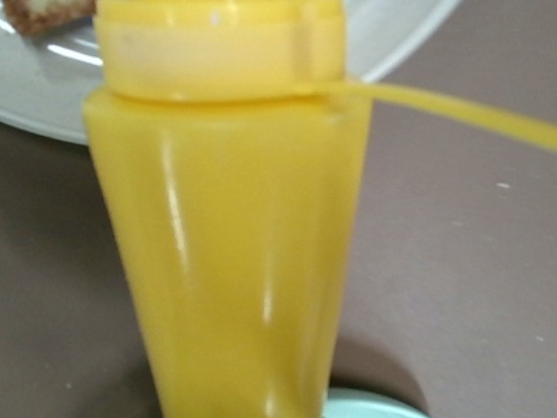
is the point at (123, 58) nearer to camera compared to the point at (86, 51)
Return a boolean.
true
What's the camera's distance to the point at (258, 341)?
8.7cm
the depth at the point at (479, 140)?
21.4cm
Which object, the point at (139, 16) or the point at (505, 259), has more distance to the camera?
the point at (505, 259)
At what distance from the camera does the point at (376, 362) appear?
25.0cm
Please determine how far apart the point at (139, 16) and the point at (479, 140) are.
17.1cm
